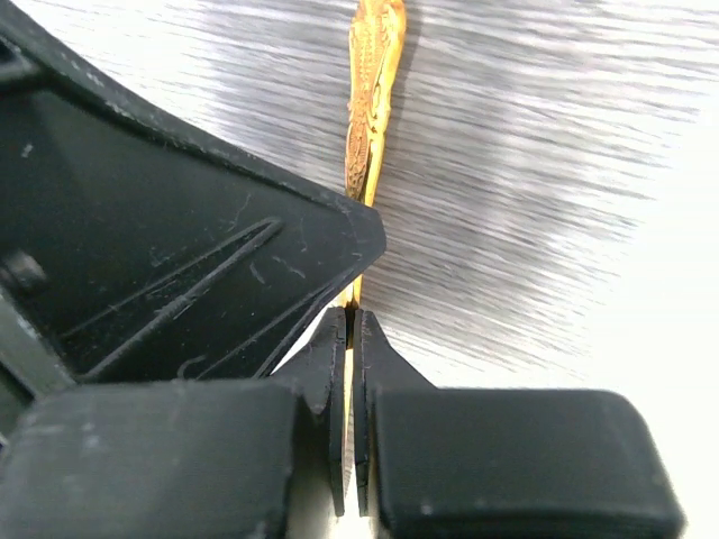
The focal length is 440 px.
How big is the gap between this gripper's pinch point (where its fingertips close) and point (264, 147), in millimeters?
67

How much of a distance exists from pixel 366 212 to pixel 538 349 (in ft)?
0.233

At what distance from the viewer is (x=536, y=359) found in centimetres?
13.8

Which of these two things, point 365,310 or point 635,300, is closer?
point 635,300

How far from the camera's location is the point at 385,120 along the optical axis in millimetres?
124

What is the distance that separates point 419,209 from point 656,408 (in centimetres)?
9.2

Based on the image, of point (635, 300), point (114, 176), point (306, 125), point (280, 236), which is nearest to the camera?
point (114, 176)

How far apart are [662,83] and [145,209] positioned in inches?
4.70

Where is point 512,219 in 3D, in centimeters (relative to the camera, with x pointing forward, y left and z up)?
(12.8, -4.4, 1.4)

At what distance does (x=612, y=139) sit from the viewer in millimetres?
113

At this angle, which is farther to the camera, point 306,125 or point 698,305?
point 306,125

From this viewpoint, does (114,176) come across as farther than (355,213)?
No

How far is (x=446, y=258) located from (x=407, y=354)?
0.038m

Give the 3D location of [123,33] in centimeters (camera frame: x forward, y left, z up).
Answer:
(16.0, 8.8, 8.7)

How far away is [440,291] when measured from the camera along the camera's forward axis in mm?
143

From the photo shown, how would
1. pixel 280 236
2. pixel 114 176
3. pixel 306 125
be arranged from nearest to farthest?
1. pixel 114 176
2. pixel 280 236
3. pixel 306 125

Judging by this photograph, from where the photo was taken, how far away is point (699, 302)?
116 mm

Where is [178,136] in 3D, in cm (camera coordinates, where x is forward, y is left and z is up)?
(7.4, 3.1, 2.2)

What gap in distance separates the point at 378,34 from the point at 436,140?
33 mm

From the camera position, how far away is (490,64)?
0.118 m

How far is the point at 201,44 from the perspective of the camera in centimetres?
14.9

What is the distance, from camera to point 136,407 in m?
0.034

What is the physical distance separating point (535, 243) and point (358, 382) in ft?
0.237

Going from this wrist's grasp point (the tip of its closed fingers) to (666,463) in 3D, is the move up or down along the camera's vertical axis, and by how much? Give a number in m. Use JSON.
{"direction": "down", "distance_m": 0.041}

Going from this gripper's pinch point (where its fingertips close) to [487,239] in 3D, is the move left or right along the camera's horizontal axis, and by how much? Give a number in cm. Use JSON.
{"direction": "right", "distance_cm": 4.1}

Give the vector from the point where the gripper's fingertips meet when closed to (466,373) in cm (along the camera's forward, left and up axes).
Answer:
(-0.1, -3.9, -1.7)

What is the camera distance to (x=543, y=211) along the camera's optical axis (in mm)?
124
